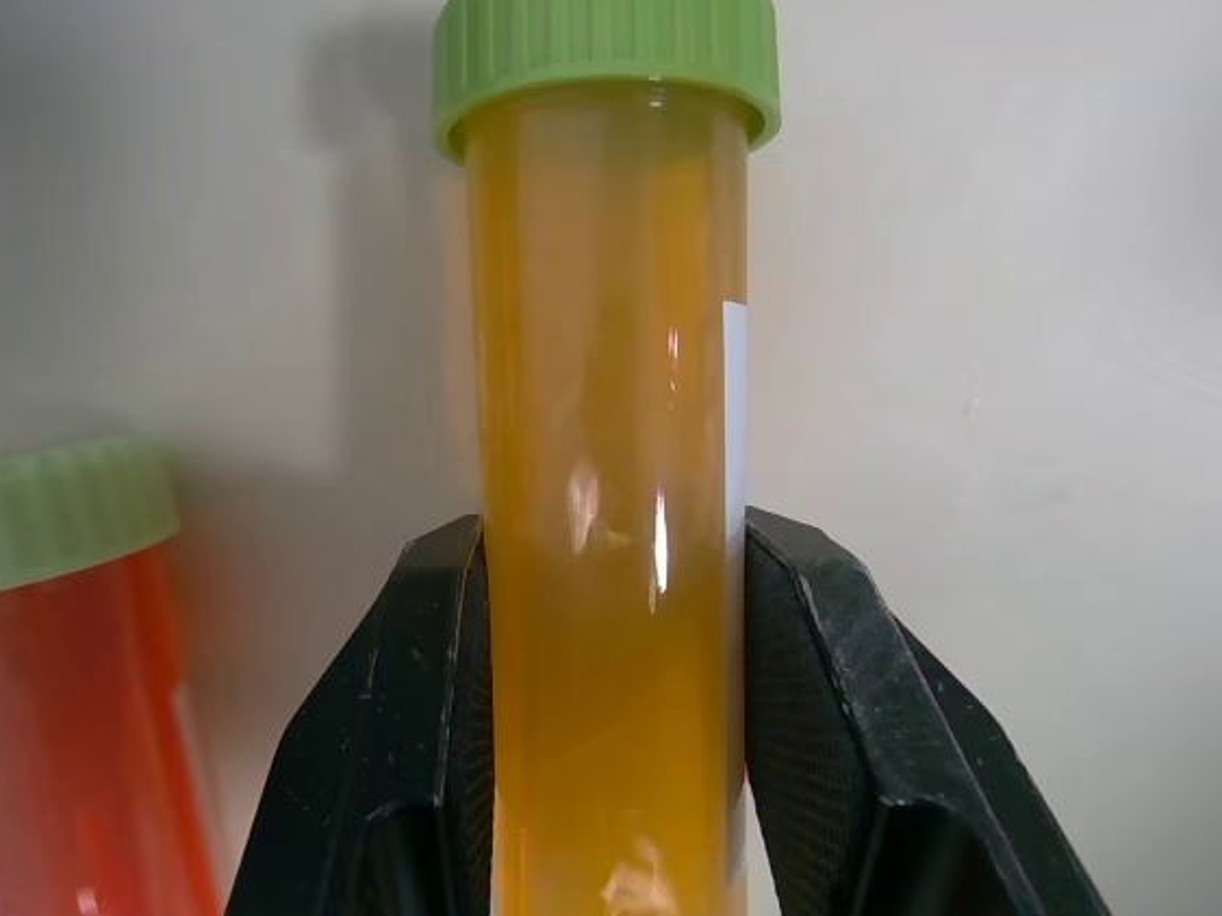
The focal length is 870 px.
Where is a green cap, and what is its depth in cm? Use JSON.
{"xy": [597, 11], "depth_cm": 7.3}
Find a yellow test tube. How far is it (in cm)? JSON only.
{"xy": [606, 72], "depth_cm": 7.4}
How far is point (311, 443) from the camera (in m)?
0.111
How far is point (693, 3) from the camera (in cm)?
7.5
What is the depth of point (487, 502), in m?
0.089
